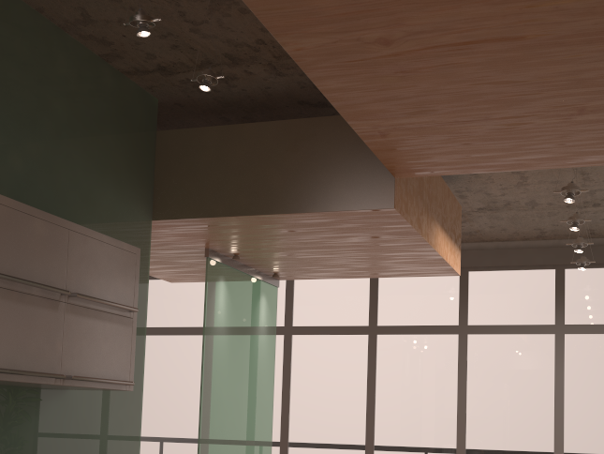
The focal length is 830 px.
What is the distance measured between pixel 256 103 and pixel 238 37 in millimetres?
899

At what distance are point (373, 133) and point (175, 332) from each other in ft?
21.3

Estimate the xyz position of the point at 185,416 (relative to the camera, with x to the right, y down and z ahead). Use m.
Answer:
(-1.39, 2.24, 9.76)

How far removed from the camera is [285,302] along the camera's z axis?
31.6 ft

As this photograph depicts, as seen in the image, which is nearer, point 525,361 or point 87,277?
point 87,277

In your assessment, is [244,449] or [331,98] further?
[244,449]

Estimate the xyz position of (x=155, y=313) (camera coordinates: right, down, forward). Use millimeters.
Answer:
(-1789, 1065, 10212)

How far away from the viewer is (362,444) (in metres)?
8.91

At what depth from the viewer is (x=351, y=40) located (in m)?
3.15

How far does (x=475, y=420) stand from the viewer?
8537 millimetres

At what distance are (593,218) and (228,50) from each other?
14.6 ft

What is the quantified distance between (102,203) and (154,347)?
558 cm

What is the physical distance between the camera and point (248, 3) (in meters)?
2.93

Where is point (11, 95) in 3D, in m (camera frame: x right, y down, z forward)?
(-1.38, -0.61, 4.18)

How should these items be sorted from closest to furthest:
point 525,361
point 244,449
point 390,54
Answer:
1. point 390,54
2. point 244,449
3. point 525,361

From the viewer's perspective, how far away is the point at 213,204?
5159 millimetres

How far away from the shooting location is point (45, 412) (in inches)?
165

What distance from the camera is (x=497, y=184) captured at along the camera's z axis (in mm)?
6869

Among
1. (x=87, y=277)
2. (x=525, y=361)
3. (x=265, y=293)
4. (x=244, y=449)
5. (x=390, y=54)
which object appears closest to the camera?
(x=390, y=54)

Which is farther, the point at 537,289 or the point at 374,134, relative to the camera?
the point at 537,289

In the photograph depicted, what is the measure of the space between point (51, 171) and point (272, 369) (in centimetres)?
315

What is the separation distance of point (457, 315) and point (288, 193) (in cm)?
442

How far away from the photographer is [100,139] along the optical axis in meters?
4.84
